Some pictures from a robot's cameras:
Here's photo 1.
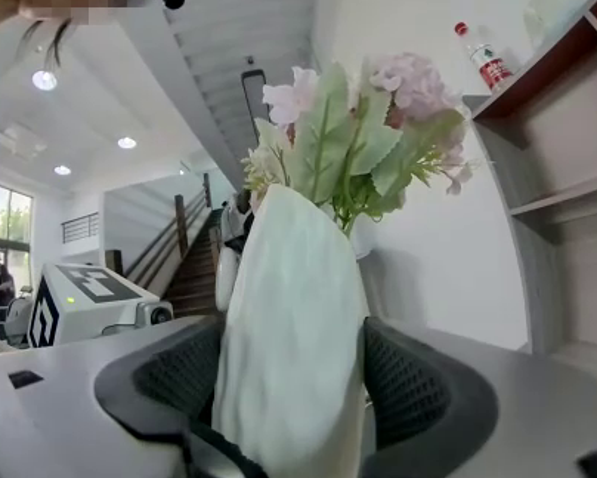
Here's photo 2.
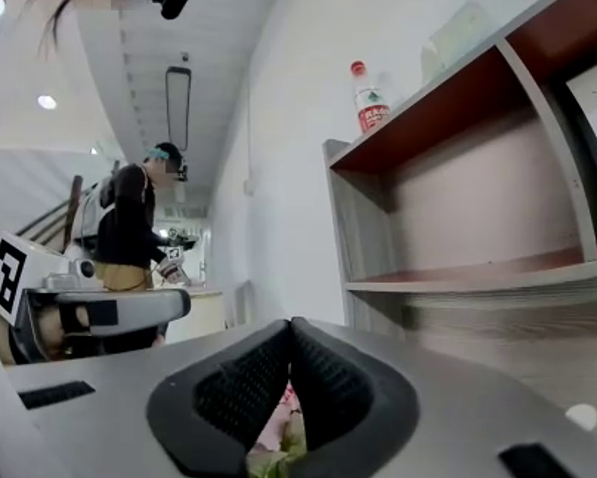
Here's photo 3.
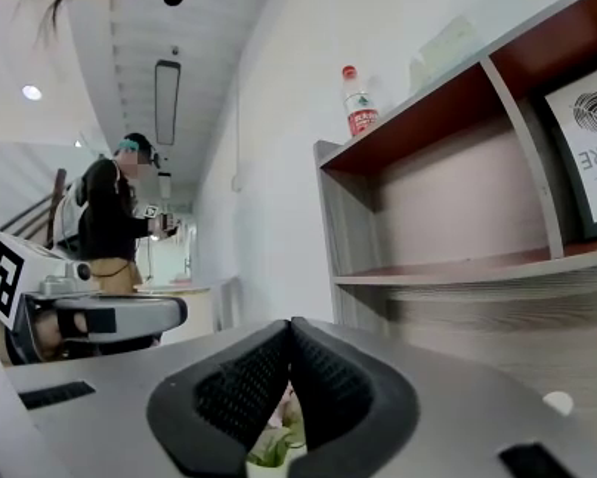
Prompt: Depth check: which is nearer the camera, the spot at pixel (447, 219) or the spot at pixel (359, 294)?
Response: The spot at pixel (447, 219).

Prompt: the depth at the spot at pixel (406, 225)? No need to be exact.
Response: Around 44 cm.

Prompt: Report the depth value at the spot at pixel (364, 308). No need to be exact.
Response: Around 45 cm.

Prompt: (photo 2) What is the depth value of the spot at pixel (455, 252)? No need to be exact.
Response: Around 35 cm.

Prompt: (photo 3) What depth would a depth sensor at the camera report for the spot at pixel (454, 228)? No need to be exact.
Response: Around 36 cm.

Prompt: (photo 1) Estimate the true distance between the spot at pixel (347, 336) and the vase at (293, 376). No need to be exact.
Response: Around 3 cm.

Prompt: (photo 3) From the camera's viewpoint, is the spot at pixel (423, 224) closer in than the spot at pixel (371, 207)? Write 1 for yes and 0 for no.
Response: 1

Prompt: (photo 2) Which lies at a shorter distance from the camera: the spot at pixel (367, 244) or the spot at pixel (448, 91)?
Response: The spot at pixel (448, 91).

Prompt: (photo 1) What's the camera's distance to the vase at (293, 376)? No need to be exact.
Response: Around 8 cm.

